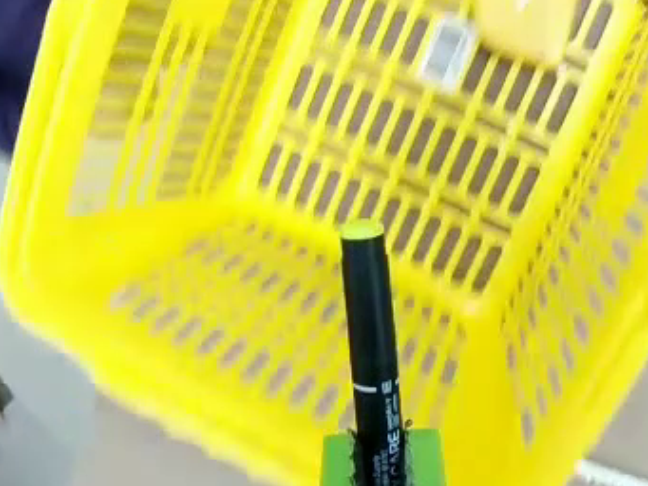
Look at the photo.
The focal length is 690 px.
Compared with the black pen seen at (375, 416), is the rounded yellow tape measure seen at (525, 8) closer to the camera? Write 1 for yes and 0 for no.
=> 0
distance camera the surface at (95, 464)
I need it in inches.
=> 21.4 inches
Estimate how far from the lens the surface at (244, 371) is. I need it in inches.
=> 12.0 inches
At what distance from the camera does the surface at (114, 240) appear? I need it in inches.
=> 13.3 inches
